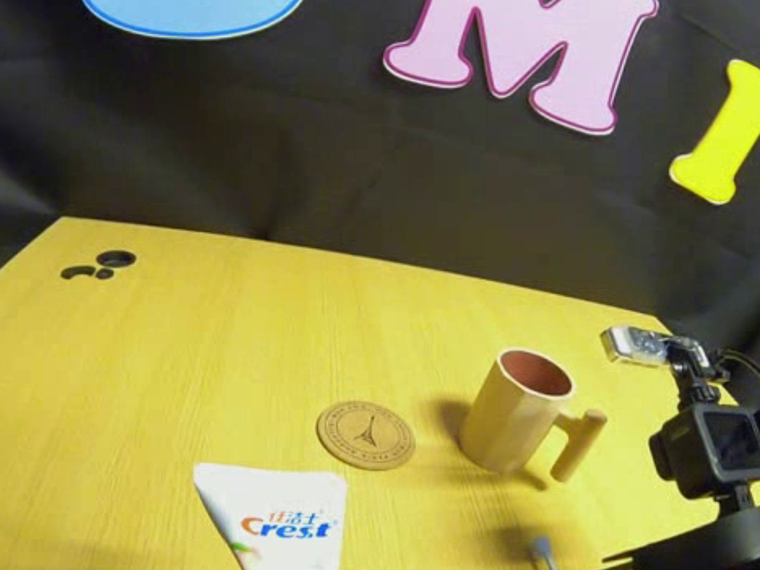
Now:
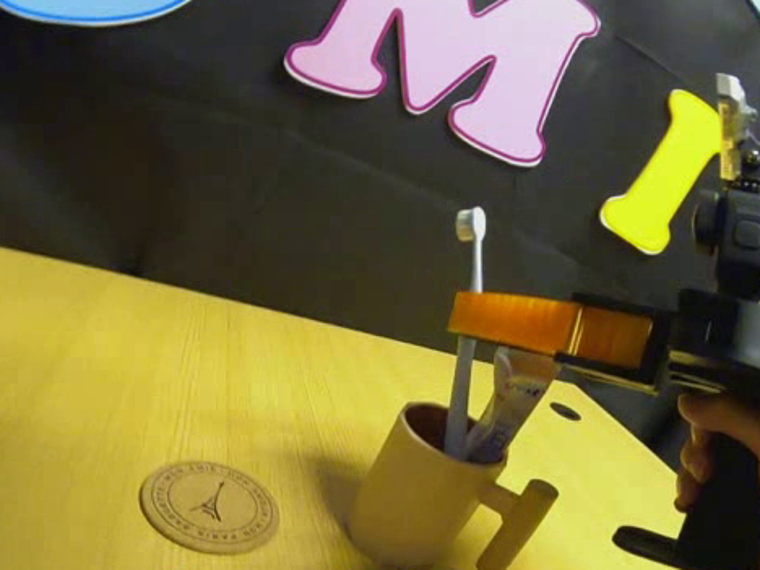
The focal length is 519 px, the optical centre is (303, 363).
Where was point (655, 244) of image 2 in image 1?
[721, 195]
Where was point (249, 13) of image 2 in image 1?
[342, 18]
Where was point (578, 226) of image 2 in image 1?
[651, 182]
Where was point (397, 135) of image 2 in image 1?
[486, 117]
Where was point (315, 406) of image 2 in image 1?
[433, 346]
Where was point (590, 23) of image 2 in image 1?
[649, 4]
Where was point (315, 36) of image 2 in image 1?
[407, 37]
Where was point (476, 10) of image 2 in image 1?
[545, 2]
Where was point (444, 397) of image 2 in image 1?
[530, 338]
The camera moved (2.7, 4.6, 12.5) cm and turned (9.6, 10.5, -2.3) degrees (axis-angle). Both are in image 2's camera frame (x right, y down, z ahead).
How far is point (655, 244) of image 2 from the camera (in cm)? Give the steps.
Match in image 1: (721, 195)
Lens distortion: too large to triangulate
Estimated depth ≈ 67.2 cm
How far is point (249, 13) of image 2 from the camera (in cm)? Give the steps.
Match in image 1: (342, 18)
Lens distortion: too large to triangulate
Estimated depth ≈ 44.1 cm
